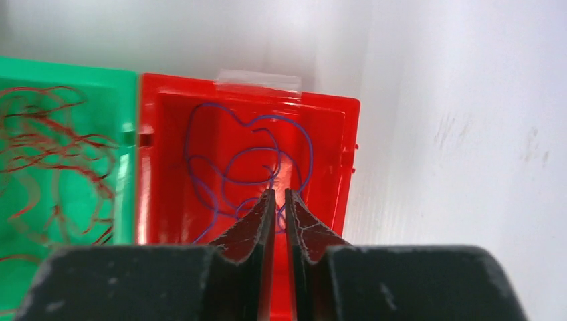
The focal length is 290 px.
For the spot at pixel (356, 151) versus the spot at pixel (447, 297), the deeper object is the spot at pixel (356, 151).
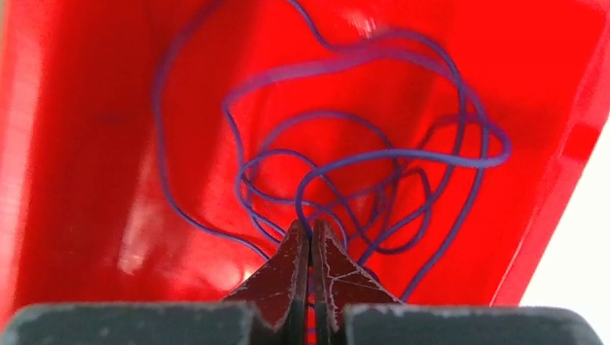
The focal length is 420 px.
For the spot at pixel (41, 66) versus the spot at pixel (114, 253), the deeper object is the spot at pixel (114, 253).
